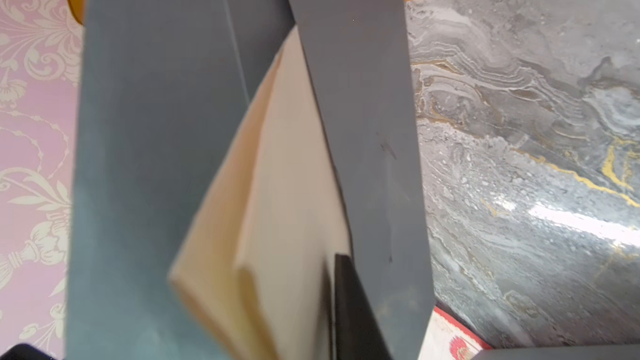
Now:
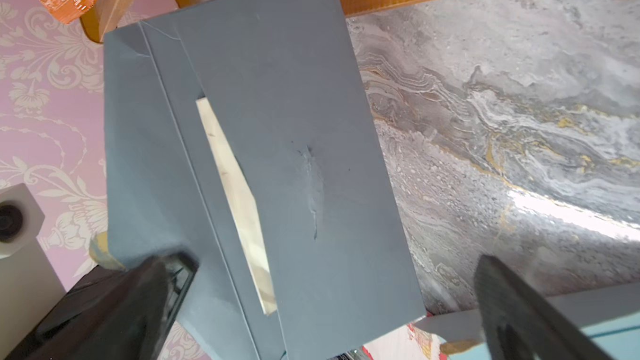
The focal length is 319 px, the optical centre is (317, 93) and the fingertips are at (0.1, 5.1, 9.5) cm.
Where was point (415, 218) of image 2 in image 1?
[481, 237]
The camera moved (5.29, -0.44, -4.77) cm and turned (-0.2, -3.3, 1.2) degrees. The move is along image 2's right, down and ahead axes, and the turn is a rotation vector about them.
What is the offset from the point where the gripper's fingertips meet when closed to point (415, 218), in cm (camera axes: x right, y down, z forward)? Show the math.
In image 1: (481, 237)
Lens distortion: small
Corrected for the turn = (481, 237) rotated by (0.2, 3.3, -1.2) degrees = (508, 237)
Disparity in x = 508 − 415 = 93 px
Pixels from centre = 508 − 317 = 191 px
Depth = (focal length × move right − pixels from centre × move ahead) ÷ disparity = (319 × 5.29 − 191 × (-4.77)) ÷ 93 = (1687.51 − (-911.07)) ÷ 93 = 2598.58 ÷ 93 = 27.9 cm
Right of the camera ≈ 8.6 cm
Down from the camera ≈ 10.2 cm
Offset = (right, down, depth) − fingertips = (8.6, 10.2, 27.9) − (0.1, 5.1, 9.5) = (8.5, 5.1, 18.4) cm
Between the fingers? no
